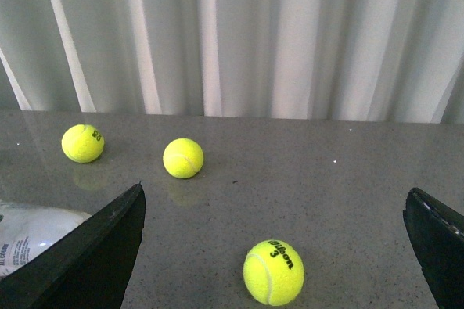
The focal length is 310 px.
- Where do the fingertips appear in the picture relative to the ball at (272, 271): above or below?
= above
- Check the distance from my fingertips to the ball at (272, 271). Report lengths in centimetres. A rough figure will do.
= 26
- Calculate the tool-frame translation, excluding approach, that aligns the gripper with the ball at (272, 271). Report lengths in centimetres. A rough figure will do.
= 2 right / 22 down
